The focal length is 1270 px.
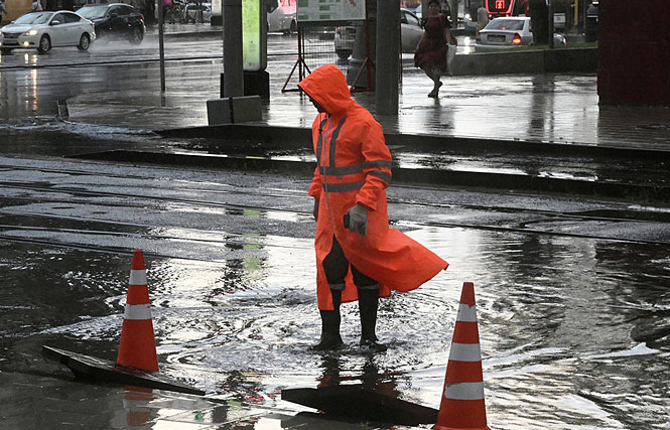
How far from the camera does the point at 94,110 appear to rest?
74.9 ft

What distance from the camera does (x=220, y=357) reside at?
682cm

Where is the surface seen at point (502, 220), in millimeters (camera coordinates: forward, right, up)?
(11623, 1536, -46)

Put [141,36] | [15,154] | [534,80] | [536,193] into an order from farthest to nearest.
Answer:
[141,36] → [534,80] → [15,154] → [536,193]

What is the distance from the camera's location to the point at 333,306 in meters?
6.96

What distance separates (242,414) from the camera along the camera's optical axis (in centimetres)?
561

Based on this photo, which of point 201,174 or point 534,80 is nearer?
point 201,174

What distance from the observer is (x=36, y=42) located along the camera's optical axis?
1756 inches

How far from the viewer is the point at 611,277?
885 centimetres

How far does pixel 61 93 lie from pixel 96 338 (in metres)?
20.7

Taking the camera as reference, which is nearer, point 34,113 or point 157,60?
point 34,113

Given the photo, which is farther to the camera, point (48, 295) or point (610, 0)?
point (610, 0)

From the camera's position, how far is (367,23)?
25.1 metres

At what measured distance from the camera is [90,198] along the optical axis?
1303 centimetres

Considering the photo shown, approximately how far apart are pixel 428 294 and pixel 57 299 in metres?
2.43

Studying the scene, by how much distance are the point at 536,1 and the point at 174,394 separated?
34628 millimetres

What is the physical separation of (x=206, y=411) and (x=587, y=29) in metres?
36.2

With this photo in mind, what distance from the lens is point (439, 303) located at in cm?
806

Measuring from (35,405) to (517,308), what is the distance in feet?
10.8

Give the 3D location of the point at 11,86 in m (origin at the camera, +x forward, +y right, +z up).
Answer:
(29.12, -7.44, 2.97)

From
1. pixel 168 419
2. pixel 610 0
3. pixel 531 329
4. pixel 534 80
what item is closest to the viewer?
pixel 168 419

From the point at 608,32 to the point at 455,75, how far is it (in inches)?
414

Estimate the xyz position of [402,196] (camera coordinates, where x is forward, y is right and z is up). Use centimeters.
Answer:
(1331, 71, 19)
